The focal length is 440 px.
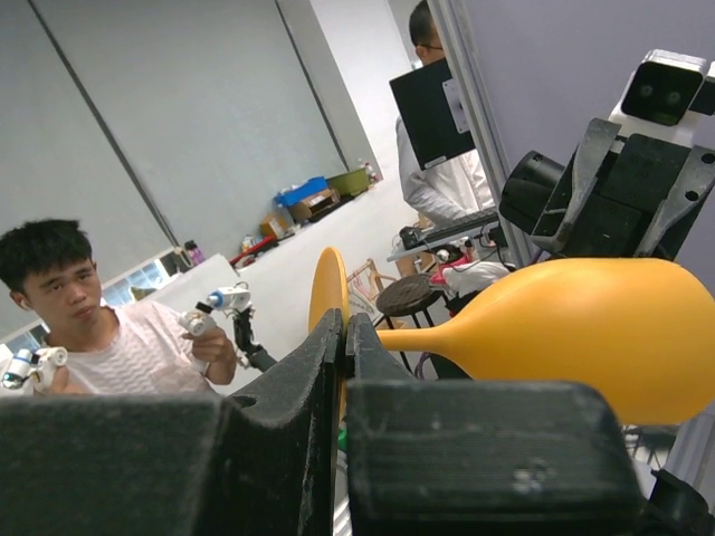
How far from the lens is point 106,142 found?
7.456ft

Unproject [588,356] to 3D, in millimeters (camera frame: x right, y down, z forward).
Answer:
(87, 36, 171)

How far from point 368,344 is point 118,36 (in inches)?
112.73

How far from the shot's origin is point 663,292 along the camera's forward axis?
0.600ft

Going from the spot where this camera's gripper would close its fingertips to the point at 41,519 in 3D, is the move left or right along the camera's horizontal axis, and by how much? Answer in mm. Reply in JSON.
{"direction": "left", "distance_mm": 18}

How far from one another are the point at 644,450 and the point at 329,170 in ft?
9.065

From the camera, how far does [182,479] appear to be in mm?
30

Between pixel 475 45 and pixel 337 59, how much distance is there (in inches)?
99.23

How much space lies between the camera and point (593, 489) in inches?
1.15

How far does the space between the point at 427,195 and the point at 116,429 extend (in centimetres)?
164.0

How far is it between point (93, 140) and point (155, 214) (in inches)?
18.66

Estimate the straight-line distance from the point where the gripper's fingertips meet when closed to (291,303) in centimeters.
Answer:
251.7

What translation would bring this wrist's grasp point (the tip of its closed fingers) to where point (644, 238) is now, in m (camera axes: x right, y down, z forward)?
(0.172, -0.033, 0.115)

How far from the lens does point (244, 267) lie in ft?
8.273

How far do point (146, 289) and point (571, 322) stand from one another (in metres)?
2.574

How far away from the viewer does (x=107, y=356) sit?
120.0 cm

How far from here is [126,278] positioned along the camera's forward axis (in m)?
2.342

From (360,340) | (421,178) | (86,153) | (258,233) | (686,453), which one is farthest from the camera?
(258,233)

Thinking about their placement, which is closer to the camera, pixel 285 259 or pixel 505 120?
pixel 505 120

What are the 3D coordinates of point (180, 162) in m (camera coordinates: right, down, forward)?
(-1.068, -0.590, 2.518)

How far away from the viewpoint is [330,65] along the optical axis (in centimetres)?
299.0

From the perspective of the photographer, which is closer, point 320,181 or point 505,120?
point 505,120

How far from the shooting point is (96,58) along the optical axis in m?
2.253

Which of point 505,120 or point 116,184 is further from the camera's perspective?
point 116,184

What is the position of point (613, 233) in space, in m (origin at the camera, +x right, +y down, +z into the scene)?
(0.164, -0.020, 0.288)

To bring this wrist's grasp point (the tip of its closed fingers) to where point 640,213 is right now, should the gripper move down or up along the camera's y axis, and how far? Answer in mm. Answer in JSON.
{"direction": "up", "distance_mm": 50}

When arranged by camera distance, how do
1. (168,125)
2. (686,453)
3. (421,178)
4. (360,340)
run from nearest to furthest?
1. (360,340)
2. (686,453)
3. (421,178)
4. (168,125)
